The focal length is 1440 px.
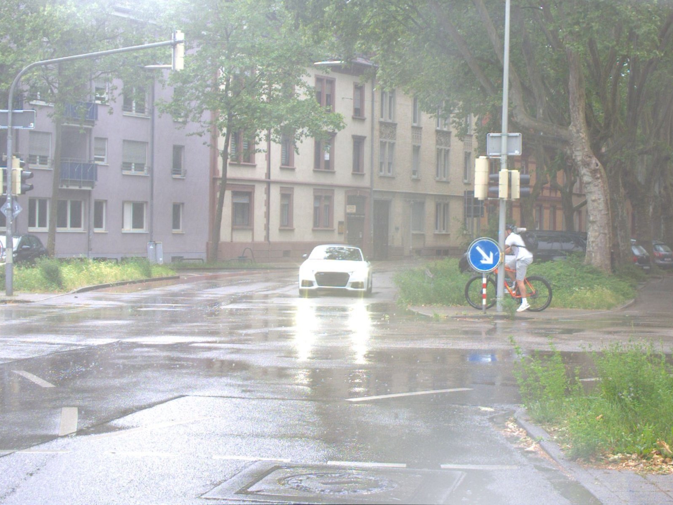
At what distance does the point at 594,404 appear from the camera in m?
11.0

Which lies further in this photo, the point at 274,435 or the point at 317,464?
the point at 274,435

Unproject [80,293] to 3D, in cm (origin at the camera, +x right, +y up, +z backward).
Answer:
(-607, -95, -3410)

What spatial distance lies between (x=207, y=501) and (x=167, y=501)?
23cm

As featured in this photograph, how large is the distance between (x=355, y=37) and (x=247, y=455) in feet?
113

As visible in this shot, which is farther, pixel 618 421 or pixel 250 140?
pixel 250 140

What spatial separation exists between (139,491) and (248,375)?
19.5 feet

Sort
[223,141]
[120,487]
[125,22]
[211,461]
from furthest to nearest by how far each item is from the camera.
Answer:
[223,141] > [125,22] > [211,461] > [120,487]

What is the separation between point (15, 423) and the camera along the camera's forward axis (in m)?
29.7

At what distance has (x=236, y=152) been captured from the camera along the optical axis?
67449 mm

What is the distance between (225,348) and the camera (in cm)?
1731

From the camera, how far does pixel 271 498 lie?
8.01 m

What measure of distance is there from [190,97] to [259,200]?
1221 cm

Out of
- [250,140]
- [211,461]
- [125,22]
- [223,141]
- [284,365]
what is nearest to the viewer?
[211,461]

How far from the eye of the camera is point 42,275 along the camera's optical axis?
118 ft

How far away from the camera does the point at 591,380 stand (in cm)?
1177

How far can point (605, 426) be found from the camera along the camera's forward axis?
959 centimetres

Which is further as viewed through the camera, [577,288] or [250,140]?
[250,140]

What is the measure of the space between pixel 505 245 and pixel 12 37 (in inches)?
1227

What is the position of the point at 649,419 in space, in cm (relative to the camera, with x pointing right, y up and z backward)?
(221, -117, -1020)

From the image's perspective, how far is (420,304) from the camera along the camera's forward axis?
32159 millimetres

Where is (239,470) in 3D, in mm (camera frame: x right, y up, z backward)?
(-599, -1332, -8868)

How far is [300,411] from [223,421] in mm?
884
